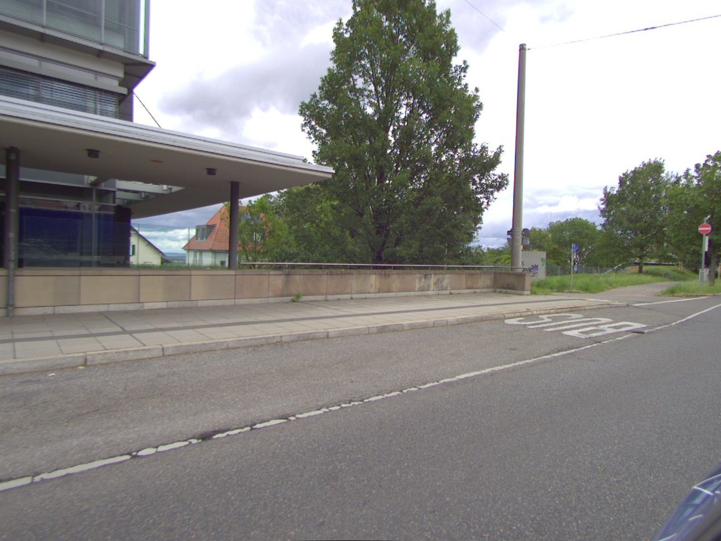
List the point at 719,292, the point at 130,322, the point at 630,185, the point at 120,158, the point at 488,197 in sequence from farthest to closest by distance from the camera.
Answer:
1. the point at 630,185
2. the point at 719,292
3. the point at 488,197
4. the point at 120,158
5. the point at 130,322

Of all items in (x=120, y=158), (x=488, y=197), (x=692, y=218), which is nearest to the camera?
(x=120, y=158)

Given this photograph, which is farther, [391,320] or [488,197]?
[488,197]

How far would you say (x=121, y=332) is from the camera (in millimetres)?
7290

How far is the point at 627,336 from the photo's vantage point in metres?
10.2

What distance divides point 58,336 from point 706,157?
1521 inches

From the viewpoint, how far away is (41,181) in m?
12.1

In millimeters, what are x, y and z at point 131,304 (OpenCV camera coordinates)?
(-5218, 752, 10061)

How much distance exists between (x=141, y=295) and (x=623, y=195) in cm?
5710

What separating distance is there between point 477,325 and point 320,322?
3.90 meters

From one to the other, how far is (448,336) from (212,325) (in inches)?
182

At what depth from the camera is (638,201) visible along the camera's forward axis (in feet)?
167

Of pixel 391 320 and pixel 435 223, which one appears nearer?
pixel 391 320

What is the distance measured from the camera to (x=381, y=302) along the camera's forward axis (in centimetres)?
1320

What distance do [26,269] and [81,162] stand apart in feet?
8.58

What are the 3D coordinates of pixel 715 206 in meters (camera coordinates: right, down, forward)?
(22.74, -3.95, 29.30)

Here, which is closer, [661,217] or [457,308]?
[457,308]

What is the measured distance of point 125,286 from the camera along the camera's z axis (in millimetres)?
9976

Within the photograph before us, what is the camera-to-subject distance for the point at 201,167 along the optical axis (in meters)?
10.1

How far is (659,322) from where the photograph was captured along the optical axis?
12.5m

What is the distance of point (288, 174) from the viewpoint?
1062cm

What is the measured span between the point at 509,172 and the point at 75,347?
19418 mm

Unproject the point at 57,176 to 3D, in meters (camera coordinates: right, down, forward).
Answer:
(-8.51, -2.54, 12.28)
